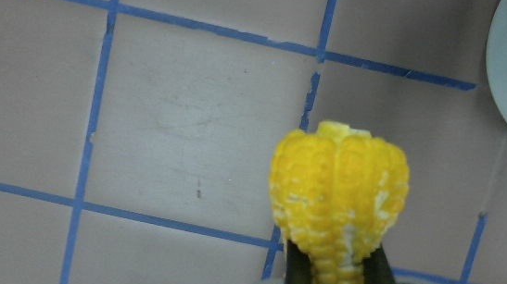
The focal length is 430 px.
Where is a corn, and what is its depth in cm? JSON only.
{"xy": [337, 179], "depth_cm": 14.0}
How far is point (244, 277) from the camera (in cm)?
52.8
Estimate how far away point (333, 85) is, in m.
0.494
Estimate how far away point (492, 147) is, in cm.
50.6
